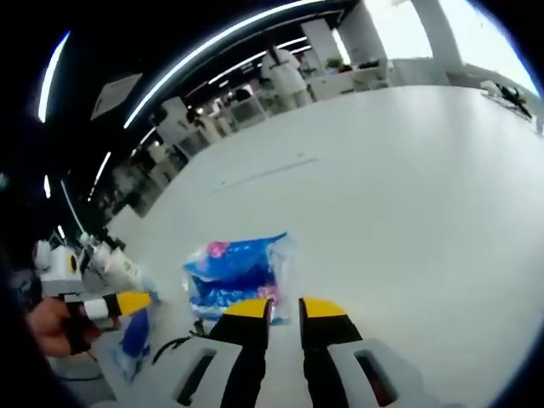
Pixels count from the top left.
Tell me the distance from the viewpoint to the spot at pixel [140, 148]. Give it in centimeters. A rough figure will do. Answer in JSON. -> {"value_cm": 309}
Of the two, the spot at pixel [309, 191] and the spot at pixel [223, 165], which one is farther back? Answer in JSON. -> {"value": "spot at pixel [223, 165]"}
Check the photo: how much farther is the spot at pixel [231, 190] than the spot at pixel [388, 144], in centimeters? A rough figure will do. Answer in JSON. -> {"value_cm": 11}
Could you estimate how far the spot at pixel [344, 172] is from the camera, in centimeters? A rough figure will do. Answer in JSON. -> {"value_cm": 26}
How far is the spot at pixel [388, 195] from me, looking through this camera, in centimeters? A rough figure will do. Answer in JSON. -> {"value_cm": 20}
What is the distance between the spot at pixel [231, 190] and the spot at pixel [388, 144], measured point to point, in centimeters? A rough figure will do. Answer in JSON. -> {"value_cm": 33}
